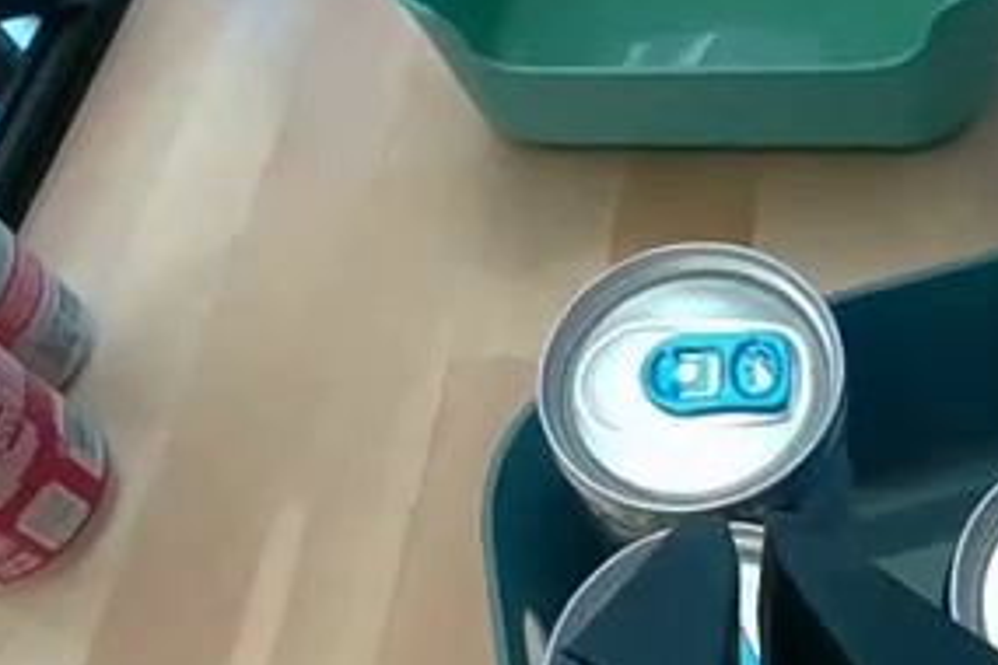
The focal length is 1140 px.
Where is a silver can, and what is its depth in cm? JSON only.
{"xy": [691, 355], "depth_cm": 19.4}
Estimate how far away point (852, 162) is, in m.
0.379
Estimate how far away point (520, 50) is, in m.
0.435
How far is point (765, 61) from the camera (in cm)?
40.8
